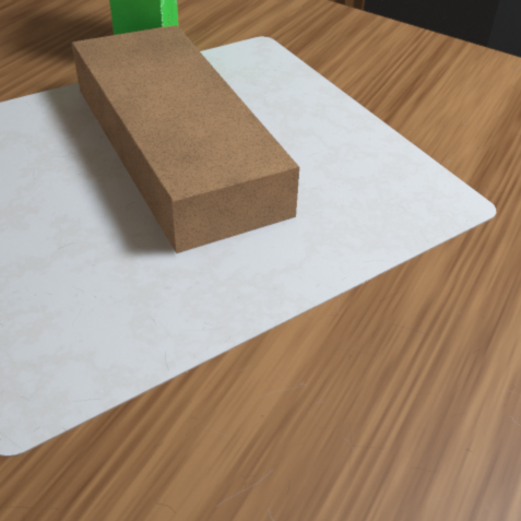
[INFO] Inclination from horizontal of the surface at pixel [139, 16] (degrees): 90
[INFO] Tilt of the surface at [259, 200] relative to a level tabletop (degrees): 90
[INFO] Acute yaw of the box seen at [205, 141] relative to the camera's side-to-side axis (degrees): 64
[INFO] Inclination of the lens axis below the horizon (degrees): 44
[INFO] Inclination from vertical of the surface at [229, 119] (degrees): 90
